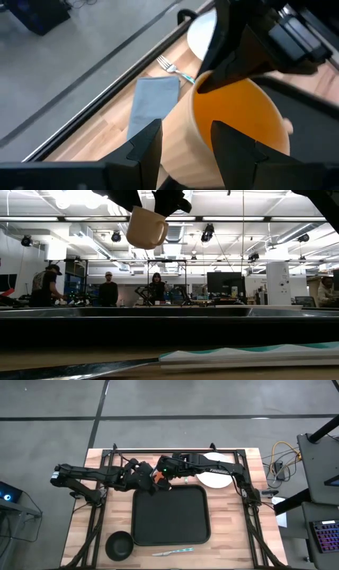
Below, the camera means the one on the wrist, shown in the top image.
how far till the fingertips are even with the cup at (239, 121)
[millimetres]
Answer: That'd be 57 mm.
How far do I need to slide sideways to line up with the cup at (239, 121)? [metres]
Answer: Best guess: 0.058 m to the right.
